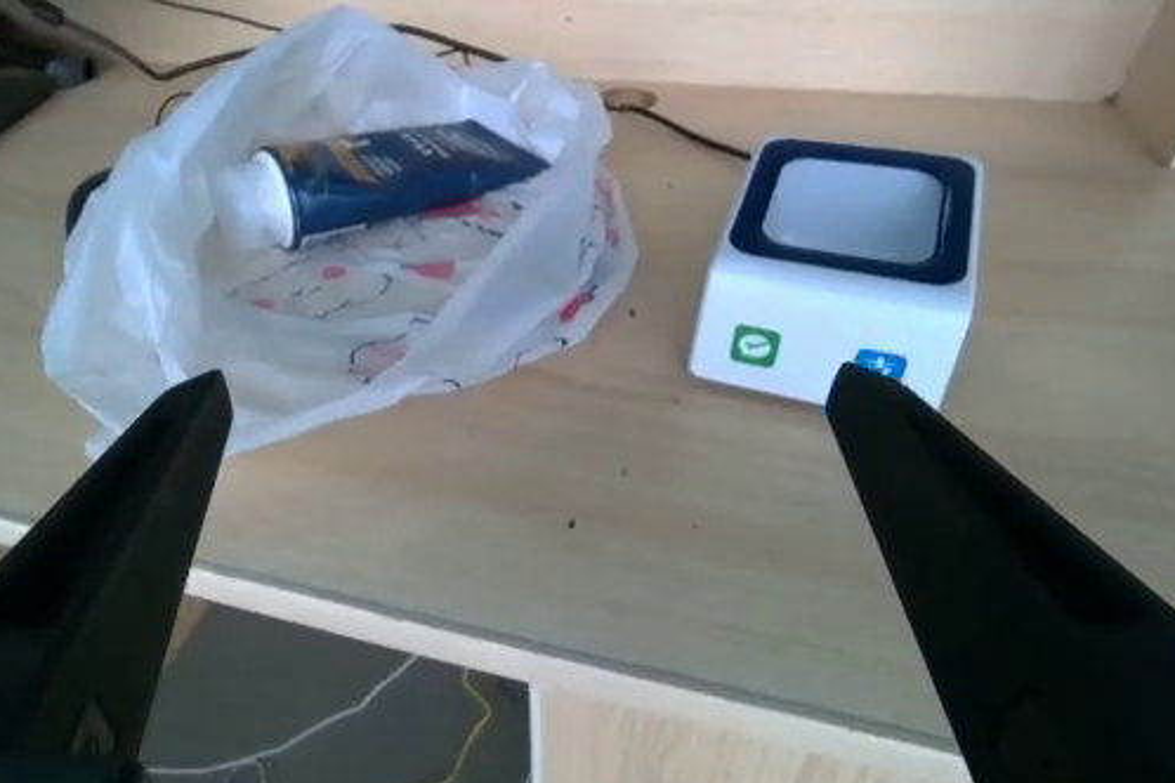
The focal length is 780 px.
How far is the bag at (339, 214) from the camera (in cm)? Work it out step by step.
True span ≈ 32.1 cm
Opposite edges: (58, 297), (609, 136)
Span in pixels = √((609 − 58)² + (297 − 136)²) = 574 px
Depth = focal length × true span / span in pixels = 780 × 32.1 / 574 = 43.6 cm
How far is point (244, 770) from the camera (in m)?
1.252
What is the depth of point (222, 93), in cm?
41.5
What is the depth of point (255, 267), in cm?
45.4
